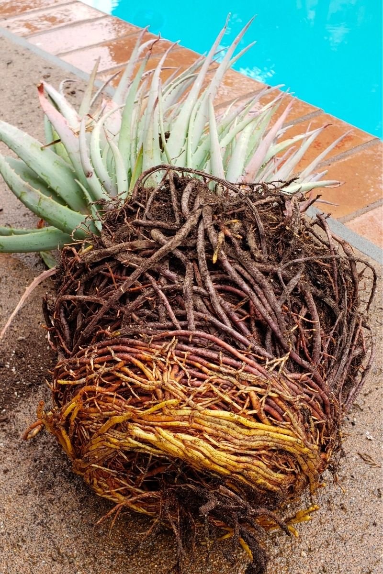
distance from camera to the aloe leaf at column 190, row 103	1096 mm.
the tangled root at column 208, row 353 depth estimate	844 mm.
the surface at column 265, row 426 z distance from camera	828 mm.
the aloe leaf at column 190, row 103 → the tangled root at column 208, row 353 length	377 mm.
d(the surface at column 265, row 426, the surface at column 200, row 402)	62 mm.
